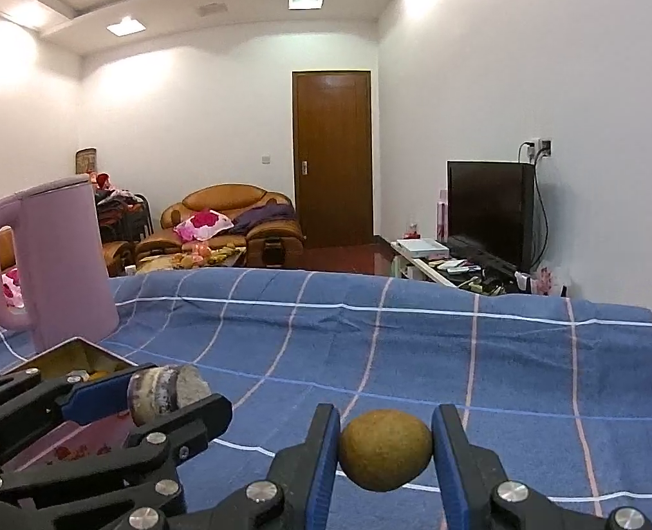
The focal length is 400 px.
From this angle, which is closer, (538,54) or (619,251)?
(619,251)

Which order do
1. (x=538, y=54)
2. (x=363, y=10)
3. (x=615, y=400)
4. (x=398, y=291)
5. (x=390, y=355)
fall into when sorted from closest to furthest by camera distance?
(x=615, y=400) → (x=390, y=355) → (x=398, y=291) → (x=538, y=54) → (x=363, y=10)

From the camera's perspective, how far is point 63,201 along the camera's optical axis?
41.1 cm

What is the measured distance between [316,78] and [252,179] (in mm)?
1365

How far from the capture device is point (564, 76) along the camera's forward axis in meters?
1.217

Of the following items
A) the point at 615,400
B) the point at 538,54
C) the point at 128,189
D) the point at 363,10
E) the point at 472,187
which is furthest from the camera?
the point at 128,189

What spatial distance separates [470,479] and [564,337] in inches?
10.70

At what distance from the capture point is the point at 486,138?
1947 mm

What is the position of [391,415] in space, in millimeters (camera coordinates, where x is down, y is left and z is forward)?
(44, -19, 109)

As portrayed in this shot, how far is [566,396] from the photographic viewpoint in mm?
263

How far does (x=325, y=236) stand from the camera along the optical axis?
15.150 ft

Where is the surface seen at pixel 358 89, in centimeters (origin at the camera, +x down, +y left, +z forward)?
(-204.7, -32.1, 427.8)

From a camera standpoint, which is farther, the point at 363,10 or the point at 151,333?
the point at 363,10

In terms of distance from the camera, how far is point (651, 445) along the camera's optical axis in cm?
18.6

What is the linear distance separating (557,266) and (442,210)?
1040 mm

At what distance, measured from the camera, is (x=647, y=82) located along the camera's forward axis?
805 mm

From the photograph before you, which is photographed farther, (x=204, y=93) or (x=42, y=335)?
(x=204, y=93)

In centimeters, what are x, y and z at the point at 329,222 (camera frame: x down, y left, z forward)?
(-49.3, -4.0, 458.6)

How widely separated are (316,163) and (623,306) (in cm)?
431.9

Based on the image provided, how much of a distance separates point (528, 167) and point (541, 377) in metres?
1.330

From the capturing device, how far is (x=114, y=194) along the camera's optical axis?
144.45 inches

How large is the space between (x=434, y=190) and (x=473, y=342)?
8.727 ft

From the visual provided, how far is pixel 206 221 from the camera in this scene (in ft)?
11.763
